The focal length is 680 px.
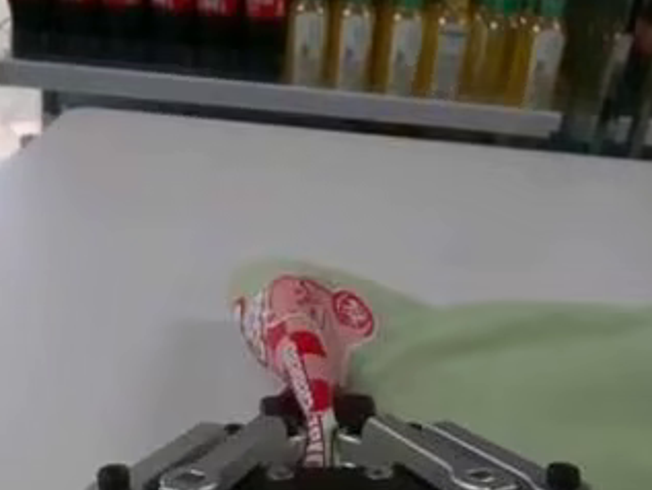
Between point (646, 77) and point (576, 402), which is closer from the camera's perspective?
point (576, 402)

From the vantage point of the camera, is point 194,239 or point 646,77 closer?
point 194,239

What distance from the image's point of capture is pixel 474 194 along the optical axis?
490mm

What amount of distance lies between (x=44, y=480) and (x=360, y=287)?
0.600 ft

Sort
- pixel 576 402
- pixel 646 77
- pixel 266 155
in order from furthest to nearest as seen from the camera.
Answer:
1. pixel 646 77
2. pixel 266 155
3. pixel 576 402

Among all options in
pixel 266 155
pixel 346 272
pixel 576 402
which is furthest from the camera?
pixel 266 155

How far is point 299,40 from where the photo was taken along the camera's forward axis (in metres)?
1.025

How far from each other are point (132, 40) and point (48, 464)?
90.7 centimetres

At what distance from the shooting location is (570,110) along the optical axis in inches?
41.83

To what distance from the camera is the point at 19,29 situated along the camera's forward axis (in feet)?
3.280

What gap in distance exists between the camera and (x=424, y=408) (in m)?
0.277

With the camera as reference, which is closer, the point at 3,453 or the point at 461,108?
the point at 3,453

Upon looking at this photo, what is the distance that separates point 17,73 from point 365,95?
0.532 metres

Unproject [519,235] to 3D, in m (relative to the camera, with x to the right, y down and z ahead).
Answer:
(0.120, -0.006, 0.436)

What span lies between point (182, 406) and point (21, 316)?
0.092m

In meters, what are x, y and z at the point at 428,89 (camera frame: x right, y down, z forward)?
(0.158, -0.241, 1.069)

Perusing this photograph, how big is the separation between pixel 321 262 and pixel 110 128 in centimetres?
25.0

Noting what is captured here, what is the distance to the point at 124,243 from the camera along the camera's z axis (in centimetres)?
35.7

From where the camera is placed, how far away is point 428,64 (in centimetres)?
105.5

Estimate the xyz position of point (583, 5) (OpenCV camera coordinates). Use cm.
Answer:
(38.0, -35.5, 103.3)

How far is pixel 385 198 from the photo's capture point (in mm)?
462

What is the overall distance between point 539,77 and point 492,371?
0.865 metres

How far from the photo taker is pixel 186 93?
1023 mm
